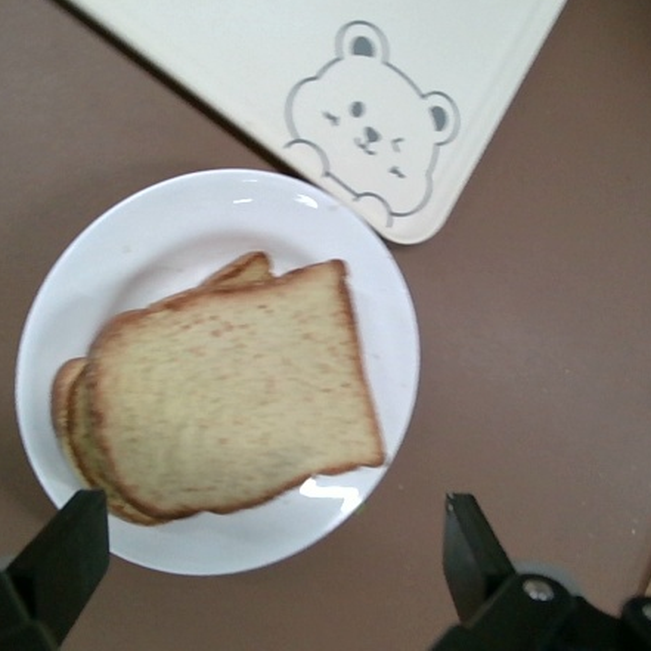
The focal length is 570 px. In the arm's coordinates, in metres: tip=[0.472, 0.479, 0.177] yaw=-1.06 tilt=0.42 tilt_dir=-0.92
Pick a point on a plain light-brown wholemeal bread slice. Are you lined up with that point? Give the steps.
Plain light-brown wholemeal bread slice: at (231, 393)
Spot straight below the gripper: (189, 408)
Error right in the picture ≈ 0.021 m
Error up in the picture ≈ 0.005 m
Picture right, in the arm's axes = (cos(yaw), sin(yaw)) = (cos(-1.06), sin(-1.06)) = (0.489, -0.872)
Picture up, in the arm's axes = (-sin(yaw), cos(yaw)) = (0.872, 0.489)
Move = error right · picture right + error up · picture up = 0.021 · (0.489, -0.872) + 0.005 · (0.872, 0.489) = (0.015, -0.016) m
New position = tip + move = (0.472, 0.479) + (0.015, -0.016) = (0.487, 0.463) m
Length of the move = √(0.015² + (-0.016)²) = 0.022 m
Lined up (within 0.02 m)? 0.022 ≥ 0.02, so no
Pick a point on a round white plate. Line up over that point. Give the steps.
Round white plate: at (161, 238)
Spot straight below the gripper: (189, 408)
Error right in the picture ≈ -0.005 m
Error up in the picture ≈ 0.084 m
Picture right, in the arm's axes = (cos(yaw), sin(yaw)) = (cos(-1.06), sin(-1.06)) = (0.489, -0.872)
Picture up, in the arm's axes = (-sin(yaw), cos(yaw)) = (0.872, 0.489)
Move = error right · picture right + error up · picture up = -0.005 · (0.489, -0.872) + 0.084 · (0.872, 0.489) = (0.071, 0.045) m
New position = tip + move = (0.472, 0.479) + (0.071, 0.045) = (0.543, 0.524) m
Length of the move = √(0.071² + 0.045²) = 0.084 m
Lined up already (within 0.02 m)? 0.084 ≥ 0.02, so no
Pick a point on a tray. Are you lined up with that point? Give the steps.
Tray: at (288, 18)
Spot straight below the gripper: (189, 408)
Error right in the picture ≈ 0.076 m
Error up in the picture ≈ 0.219 m
Picture right, in the arm's axes = (cos(yaw), sin(yaw)) = (cos(-1.06), sin(-1.06)) = (0.489, -0.872)
Picture up, in the arm's axes = (-sin(yaw), cos(yaw)) = (0.872, 0.489)
Move = error right · picture right + error up · picture up = 0.076 · (0.489, -0.872) + 0.219 · (0.872, 0.489) = (0.228, 0.041) m
New position = tip + move = (0.472, 0.479) + (0.228, 0.041) = (0.700, 0.520) m
Length of the move = √(0.228² + 0.041²) = 0.232 m
Lined up (within 0.02 m)? 0.232 ≥ 0.02, so no
